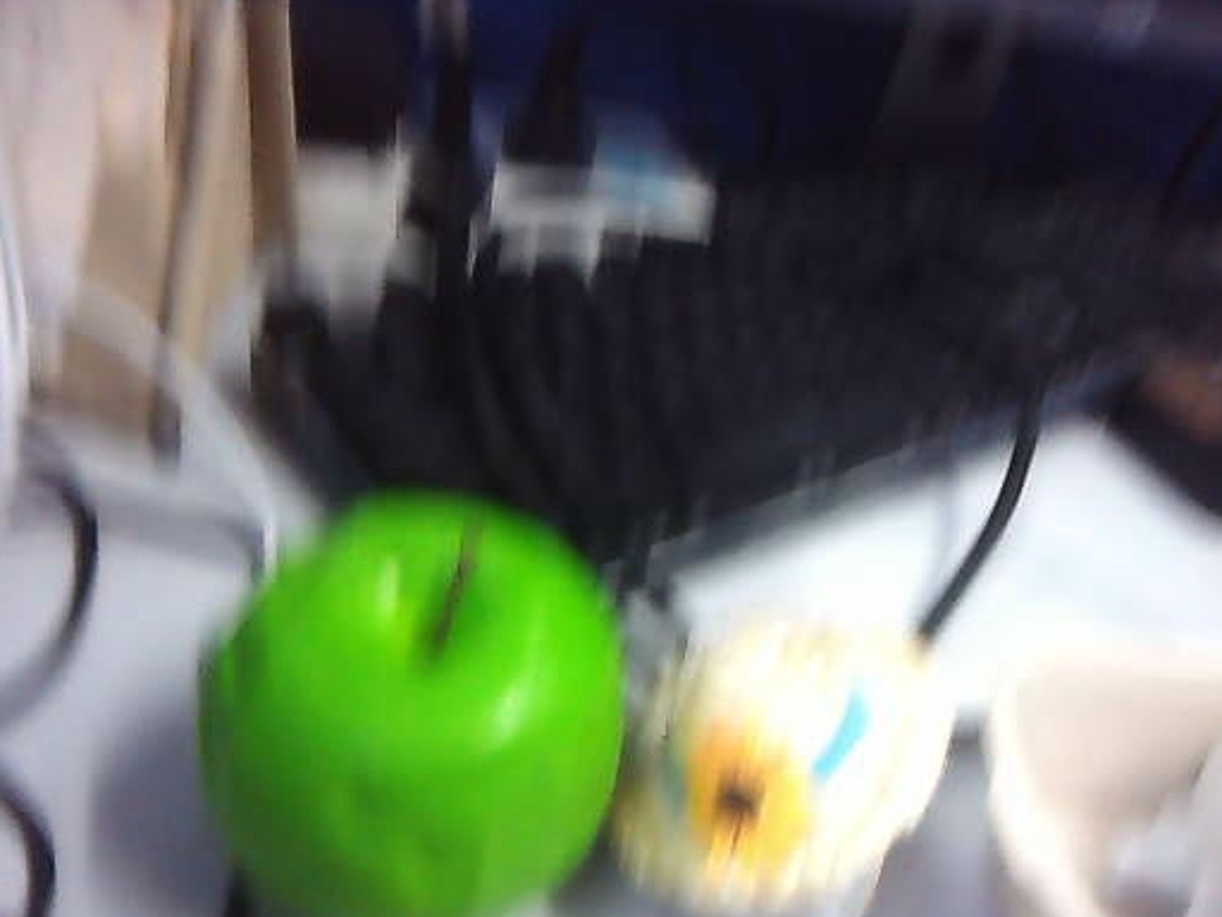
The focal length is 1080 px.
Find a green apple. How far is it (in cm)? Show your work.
Location: (416, 722)
Edge pixels: (201, 715), (621, 715)
Size in pixels = 621 - 201 = 420 px
Actual size ~ 7.5 cm
Depth = focal length * actual size / size in pixels = 1080 * 7.5 / 420 = 19.3 cm
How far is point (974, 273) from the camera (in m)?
0.448
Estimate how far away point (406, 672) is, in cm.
19.0
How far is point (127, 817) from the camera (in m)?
0.231
